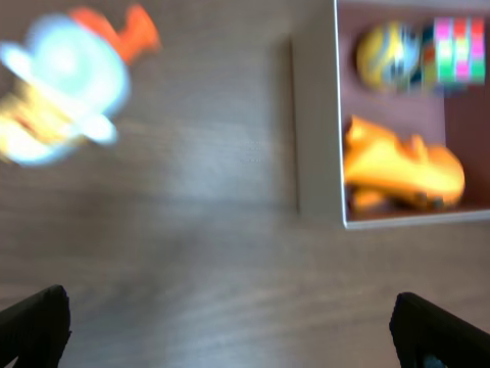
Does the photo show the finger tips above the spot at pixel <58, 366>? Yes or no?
Yes

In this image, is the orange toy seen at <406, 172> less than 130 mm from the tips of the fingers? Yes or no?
No

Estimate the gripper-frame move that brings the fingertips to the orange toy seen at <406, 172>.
Right by 161 mm / down by 51 mm / forward by 207 mm

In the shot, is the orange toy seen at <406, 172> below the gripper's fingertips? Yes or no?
No

